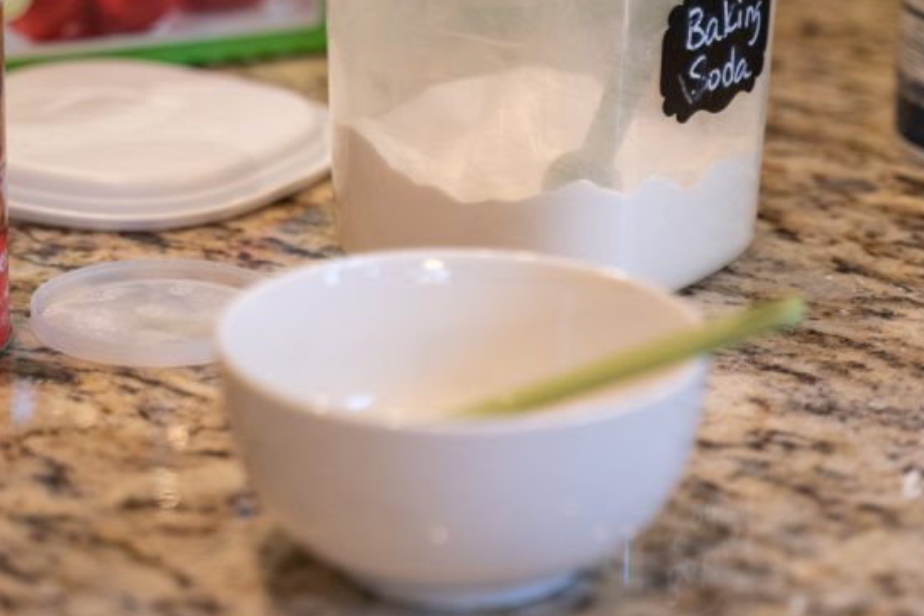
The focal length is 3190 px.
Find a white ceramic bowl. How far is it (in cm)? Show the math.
Location: (427, 467)
Edge pixels: (225, 391), (691, 444)
Size in pixels = sqrt((691 - 225)^2 + (444 - 391)^2) = 469 px
Real size ≈ 10.4 cm
Distance = focal length * real size / size in pixels = 3190 * 10.4 / 469 = 70.7 cm
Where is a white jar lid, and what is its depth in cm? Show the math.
Location: (153, 146)
Edge pixels: (7, 143), (327, 146)
Size in pixels = sqrt((327 - 7)^2 + (146 - 143)^2) = 320 px
Real size ≈ 9.6 cm
Distance = focal length * real size / size in pixels = 3190 * 9.6 / 320 = 95.7 cm
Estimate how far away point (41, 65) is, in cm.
103.5
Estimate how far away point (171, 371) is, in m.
0.834
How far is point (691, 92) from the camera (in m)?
0.857
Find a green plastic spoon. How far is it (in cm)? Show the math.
Location: (643, 357)
Edge pixels: (454, 417), (806, 305)
Size in pixels = sqrt((806 - 454)^2 + (417 - 305)^2) = 369 px
Real size ≈ 8.2 cm
Distance = focal length * real size / size in pixels = 3190 * 8.2 / 369 = 70.9 cm
